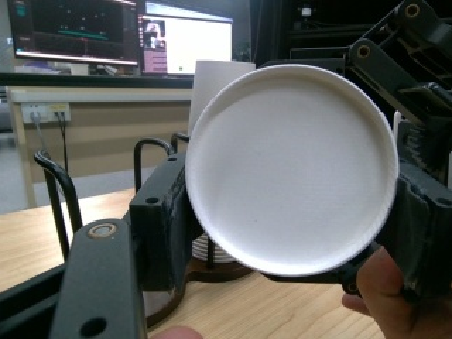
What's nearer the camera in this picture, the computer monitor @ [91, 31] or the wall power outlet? The wall power outlet
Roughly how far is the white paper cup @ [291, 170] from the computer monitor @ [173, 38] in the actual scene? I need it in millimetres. 2055 mm
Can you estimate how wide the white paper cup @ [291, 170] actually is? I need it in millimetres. 69 mm
